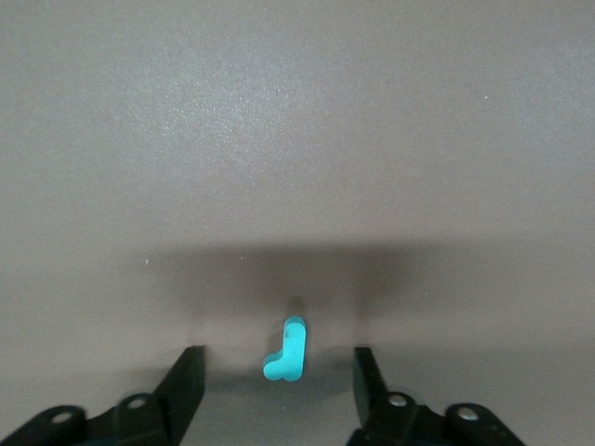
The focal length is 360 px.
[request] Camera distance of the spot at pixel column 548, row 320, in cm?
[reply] ~16.1 centimeters
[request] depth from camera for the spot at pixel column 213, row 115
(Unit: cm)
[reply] ~14.4 centimeters
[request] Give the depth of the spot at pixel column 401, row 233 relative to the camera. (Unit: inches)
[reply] ~6.0 inches
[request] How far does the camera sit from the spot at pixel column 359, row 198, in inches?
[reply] ~5.9 inches
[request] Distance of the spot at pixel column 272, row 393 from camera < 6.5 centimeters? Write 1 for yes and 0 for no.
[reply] 0
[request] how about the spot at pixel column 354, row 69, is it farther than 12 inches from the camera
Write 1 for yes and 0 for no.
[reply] 0
